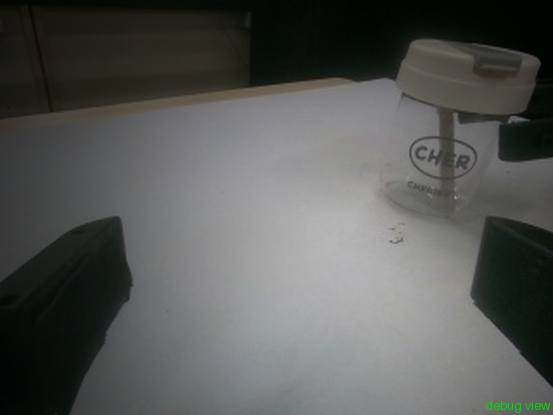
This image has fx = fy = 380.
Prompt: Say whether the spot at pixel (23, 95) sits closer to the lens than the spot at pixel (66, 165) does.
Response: no

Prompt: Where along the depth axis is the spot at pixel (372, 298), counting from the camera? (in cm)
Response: ~21.0 cm

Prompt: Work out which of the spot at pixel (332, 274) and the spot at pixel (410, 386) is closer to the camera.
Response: the spot at pixel (410, 386)

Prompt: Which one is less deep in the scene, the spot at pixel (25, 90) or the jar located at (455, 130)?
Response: the jar located at (455, 130)

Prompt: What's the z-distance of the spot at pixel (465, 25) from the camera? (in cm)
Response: ~89.2 cm

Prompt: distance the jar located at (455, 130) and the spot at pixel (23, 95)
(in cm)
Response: ~143.9 cm

